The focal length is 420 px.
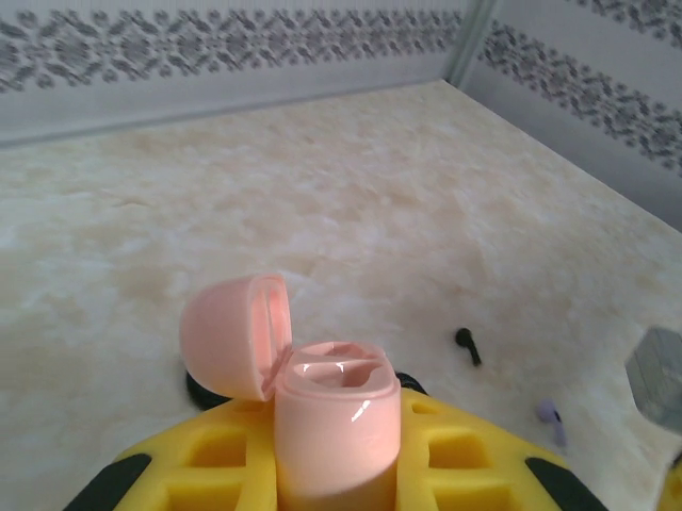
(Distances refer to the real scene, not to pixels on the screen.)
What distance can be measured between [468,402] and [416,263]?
0.140 m

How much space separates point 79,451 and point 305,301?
17.9 cm

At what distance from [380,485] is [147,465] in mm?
34

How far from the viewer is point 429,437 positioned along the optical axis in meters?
0.070

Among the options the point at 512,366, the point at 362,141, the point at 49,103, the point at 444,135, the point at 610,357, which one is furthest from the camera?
the point at 444,135

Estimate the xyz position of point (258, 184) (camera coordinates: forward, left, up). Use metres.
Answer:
(0.435, 0.078, 0.077)

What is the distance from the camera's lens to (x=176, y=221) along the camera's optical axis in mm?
373

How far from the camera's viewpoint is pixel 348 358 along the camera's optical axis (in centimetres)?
8.0

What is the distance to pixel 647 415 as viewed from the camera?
16.0 cm

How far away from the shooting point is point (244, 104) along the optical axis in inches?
21.95

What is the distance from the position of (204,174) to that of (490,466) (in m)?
0.414

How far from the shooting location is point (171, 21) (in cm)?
44.1

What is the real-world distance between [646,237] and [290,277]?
46.8cm

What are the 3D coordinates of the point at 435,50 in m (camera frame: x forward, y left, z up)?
(0.736, -0.179, 0.369)

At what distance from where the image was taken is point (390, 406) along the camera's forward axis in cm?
6.3

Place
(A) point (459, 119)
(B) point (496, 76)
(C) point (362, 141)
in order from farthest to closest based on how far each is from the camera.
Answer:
(B) point (496, 76)
(A) point (459, 119)
(C) point (362, 141)

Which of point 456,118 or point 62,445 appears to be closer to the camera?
point 62,445

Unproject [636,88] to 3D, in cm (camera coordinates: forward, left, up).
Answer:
(59.8, -43.7, 24.6)

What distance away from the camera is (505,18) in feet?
2.313

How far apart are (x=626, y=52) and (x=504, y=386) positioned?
55.8cm

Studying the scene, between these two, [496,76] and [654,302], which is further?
[496,76]

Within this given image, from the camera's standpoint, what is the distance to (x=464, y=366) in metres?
0.331
